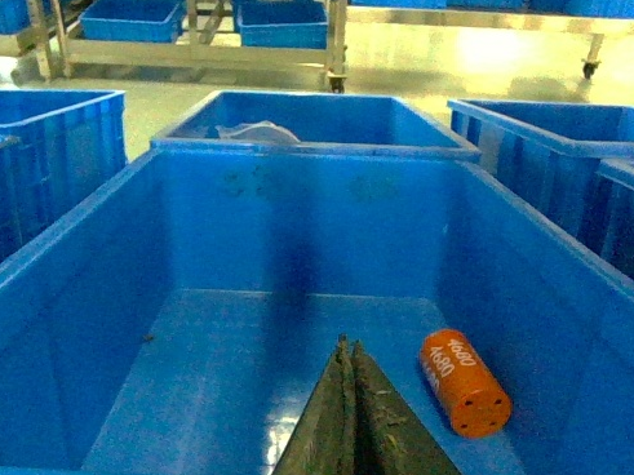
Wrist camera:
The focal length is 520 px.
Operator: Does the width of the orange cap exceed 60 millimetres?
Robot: No
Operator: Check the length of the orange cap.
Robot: Approximately 86 millimetres
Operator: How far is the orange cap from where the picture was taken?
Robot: Approximately 370 millimetres
